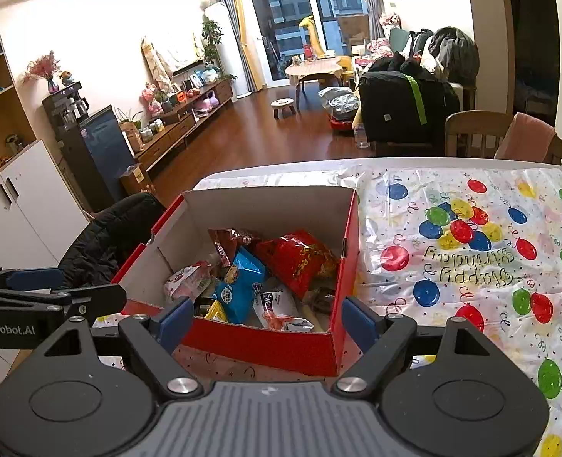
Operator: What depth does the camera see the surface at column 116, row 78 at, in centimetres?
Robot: 231.4
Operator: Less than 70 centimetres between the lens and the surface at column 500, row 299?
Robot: yes
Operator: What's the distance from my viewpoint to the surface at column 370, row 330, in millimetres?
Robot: 97
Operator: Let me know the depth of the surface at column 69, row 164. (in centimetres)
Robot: 190.9
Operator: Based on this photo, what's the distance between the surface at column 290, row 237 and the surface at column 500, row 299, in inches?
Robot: 12.1
